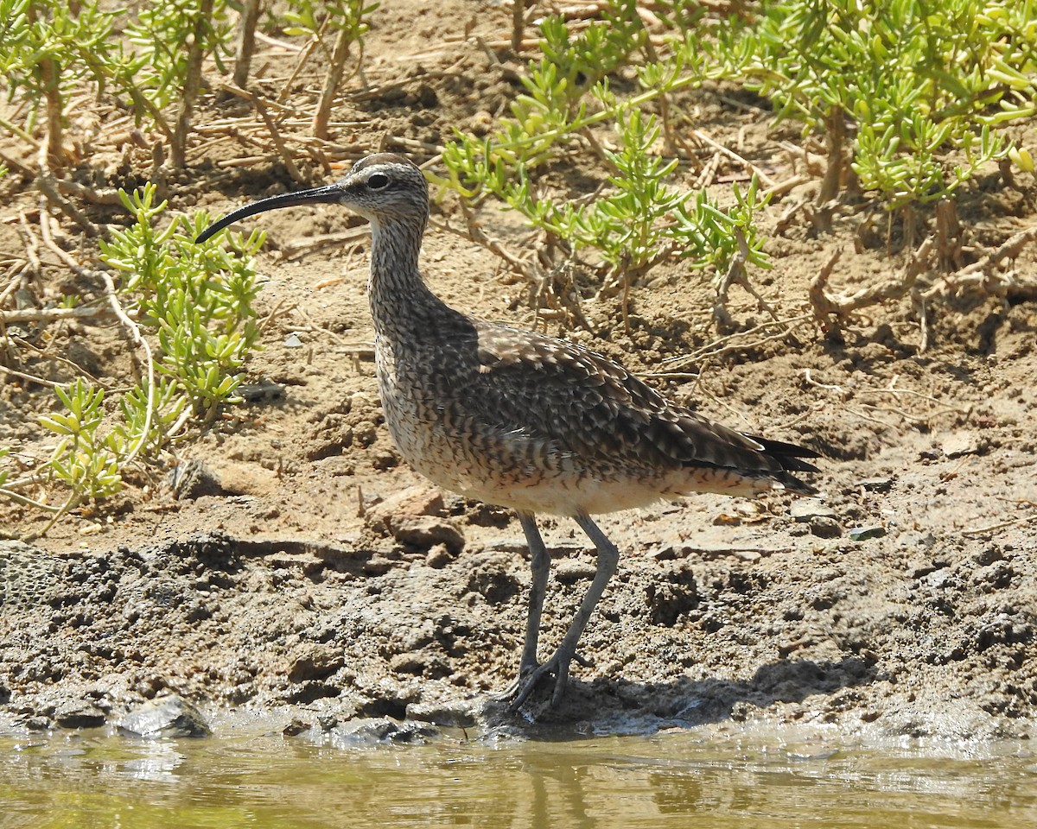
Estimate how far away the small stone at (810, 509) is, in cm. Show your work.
Opposite edges: (790, 514), (832, 509)
Real span: about 20.9 cm
Span in pixels = sqrt((832 - 790)^2 + (514 - 509)^2) = 42 px
Focal length: about 3120 px
Distance = focal length * real span / span in pixels = 3120 * 20.9 / 42 = 1552.6 cm
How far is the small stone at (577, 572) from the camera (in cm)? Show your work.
Opposite edges: (554, 576), (596, 568)
Real span: about 19.8 cm
Span in pixels = sqrt((596 - 554)^2 + (576 - 568)^2) = 43 px
Distance = focal length * real span / span in pixels = 3120 * 19.8 / 43 = 1436.7 cm
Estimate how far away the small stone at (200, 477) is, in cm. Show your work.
Opposite edges: (169, 480), (220, 480)
Real span: about 26.4 cm
Span in pixels = 220 - 169 = 51 px
Distance = focal length * real span / span in pixels = 3120 * 26.4 / 51 = 1615.1 cm
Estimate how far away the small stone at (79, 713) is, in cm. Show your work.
Opposite edges: (53, 716), (105, 713)
Real span: about 22.0 cm
Span in pixels = sqrt((105 - 53)^2 + (716 - 713)^2) = 52 px
Distance = focal length * real span / span in pixels = 3120 * 22.0 / 52 = 1320.0 cm
